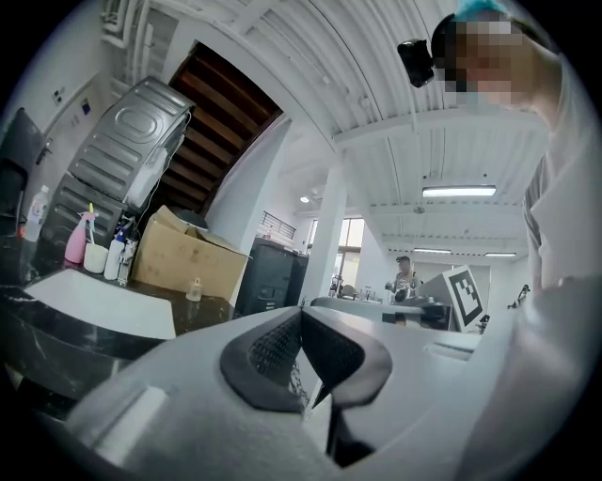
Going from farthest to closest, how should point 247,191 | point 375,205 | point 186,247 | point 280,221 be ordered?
point 280,221, point 375,205, point 247,191, point 186,247

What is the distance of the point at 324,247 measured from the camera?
1.603m

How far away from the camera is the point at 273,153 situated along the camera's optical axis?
131.1 centimetres

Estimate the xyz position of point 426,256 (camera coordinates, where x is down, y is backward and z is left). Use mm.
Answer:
(694, -4356, -4794)

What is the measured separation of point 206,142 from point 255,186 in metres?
1.161

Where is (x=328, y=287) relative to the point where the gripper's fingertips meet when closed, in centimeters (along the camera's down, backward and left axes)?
(50.2, -145.5, -31.0)

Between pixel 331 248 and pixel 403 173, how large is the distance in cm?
184.0

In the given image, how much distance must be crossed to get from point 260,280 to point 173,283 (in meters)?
0.788

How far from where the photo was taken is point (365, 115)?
4.218 ft

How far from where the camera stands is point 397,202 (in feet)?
8.840

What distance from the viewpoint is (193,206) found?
2196 millimetres

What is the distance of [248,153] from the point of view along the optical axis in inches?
80.05

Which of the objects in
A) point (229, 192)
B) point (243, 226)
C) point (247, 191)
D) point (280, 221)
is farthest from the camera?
point (280, 221)

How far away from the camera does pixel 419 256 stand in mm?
4549

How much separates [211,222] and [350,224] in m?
4.530

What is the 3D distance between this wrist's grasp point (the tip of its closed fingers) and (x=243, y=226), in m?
1.105

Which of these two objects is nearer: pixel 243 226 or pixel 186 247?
pixel 186 247

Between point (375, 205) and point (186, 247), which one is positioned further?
point (375, 205)

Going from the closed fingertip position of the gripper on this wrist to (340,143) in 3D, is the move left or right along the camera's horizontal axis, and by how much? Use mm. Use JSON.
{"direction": "right", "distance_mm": 524}

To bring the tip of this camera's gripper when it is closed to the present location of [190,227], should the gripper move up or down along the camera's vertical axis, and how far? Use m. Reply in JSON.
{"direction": "up", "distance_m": 0.144}

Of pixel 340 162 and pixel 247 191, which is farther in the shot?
pixel 340 162

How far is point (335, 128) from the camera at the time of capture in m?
1.598

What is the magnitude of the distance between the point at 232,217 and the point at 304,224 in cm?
381.3

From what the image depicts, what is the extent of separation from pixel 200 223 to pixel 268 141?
52.04 inches

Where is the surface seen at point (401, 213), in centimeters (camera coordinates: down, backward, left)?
(-55.9, -273.8, -221.8)

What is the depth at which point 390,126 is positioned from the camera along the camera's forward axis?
1.199 meters

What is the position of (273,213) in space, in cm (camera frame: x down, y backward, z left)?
(-79.5, -437.1, 87.6)
